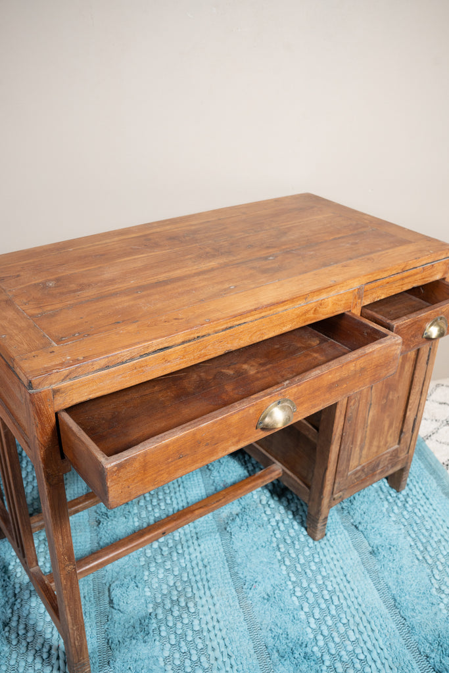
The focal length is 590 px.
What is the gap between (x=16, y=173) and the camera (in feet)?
5.06

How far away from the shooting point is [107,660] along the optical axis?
50.2 inches

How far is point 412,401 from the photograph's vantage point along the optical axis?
5.19 ft

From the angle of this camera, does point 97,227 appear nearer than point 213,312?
No

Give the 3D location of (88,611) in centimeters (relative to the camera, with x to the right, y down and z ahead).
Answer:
(-32, 64, 138)

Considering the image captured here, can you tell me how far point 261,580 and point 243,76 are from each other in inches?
54.3

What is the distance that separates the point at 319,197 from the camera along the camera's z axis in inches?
68.6

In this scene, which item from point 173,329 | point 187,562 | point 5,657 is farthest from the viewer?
point 187,562

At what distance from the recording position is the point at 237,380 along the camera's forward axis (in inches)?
44.8

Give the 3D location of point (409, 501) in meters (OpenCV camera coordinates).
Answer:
(0.55, 0.49, 1.74)

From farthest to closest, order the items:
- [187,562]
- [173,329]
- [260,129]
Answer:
1. [260,129]
2. [187,562]
3. [173,329]

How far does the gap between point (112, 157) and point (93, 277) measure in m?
0.56

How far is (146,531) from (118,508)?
267 mm

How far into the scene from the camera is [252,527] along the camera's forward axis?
1.63m

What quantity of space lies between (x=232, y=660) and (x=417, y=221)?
157 centimetres

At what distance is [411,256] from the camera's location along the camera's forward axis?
1.35 meters

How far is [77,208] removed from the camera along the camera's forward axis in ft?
5.47

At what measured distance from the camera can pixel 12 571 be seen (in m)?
1.48

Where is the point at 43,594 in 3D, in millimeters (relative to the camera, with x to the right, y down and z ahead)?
(-398, 566, 1291)

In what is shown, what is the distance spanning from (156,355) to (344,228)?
0.72 m

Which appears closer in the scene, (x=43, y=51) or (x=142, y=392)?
(x=142, y=392)

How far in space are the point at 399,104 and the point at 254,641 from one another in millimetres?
1637

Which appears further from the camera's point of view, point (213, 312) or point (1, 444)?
point (1, 444)
